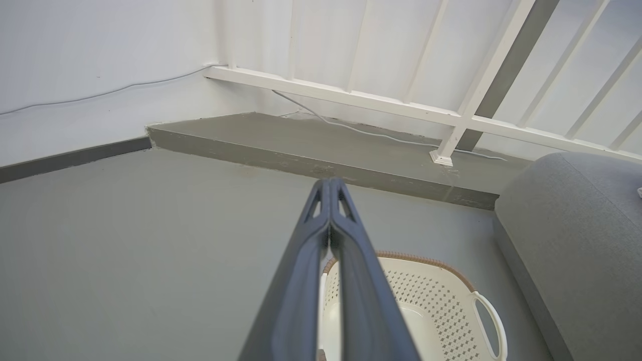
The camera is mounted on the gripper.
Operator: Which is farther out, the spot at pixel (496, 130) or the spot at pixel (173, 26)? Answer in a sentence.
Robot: Of the two, the spot at pixel (496, 130) and the spot at pixel (173, 26), the farther is the spot at pixel (496, 130).
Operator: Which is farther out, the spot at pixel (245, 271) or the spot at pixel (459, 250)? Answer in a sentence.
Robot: Of the two, the spot at pixel (245, 271) and the spot at pixel (459, 250), the farther is the spot at pixel (459, 250).
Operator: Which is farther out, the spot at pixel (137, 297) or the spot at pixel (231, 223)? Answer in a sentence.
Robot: Of the two, the spot at pixel (137, 297) and the spot at pixel (231, 223), the farther is the spot at pixel (231, 223).
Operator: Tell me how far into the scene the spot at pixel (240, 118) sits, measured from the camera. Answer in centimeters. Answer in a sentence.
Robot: The camera is separated from the spot at pixel (240, 118) by 91.6 cm.
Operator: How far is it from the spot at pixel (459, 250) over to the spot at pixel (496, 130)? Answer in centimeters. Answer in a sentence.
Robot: The spot at pixel (496, 130) lies at a distance from the spot at pixel (459, 250) of about 43.0 cm.
